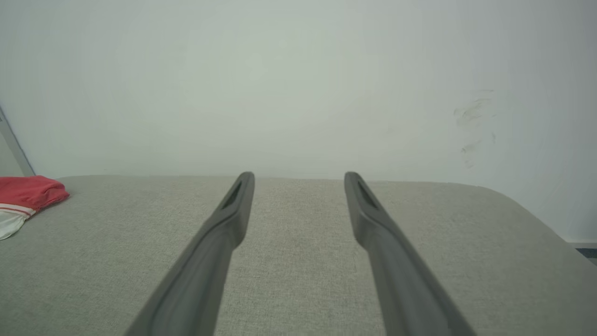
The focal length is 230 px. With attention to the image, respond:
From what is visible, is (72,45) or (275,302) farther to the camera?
(72,45)

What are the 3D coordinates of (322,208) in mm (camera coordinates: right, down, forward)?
(42, 71, 372)

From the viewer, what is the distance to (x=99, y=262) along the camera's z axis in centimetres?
27.9

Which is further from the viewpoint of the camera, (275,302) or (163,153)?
(163,153)

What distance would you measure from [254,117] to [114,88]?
415 millimetres

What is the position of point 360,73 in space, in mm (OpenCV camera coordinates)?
(150, -219, 536)

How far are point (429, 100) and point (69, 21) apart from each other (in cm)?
95.9

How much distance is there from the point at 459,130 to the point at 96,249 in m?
0.754

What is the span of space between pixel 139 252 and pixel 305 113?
1.478ft

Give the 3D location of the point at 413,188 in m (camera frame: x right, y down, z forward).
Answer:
(0.225, 0.045, 0.438)

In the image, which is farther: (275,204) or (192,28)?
(192,28)

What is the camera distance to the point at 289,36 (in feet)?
1.723

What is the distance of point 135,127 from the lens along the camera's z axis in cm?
66.4

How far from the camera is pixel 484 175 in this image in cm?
59.1

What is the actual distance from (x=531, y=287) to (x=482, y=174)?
44.5 centimetres

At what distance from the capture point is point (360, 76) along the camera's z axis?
0.540 m

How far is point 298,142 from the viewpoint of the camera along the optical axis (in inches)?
24.47

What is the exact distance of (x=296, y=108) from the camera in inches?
23.09

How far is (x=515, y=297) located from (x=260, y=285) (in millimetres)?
269

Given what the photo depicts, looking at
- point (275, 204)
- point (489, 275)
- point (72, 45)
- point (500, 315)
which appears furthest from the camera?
point (72, 45)

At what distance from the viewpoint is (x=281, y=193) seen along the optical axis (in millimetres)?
421

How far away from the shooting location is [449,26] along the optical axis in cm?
47.7

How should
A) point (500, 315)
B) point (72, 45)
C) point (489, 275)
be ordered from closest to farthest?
point (500, 315) < point (489, 275) < point (72, 45)
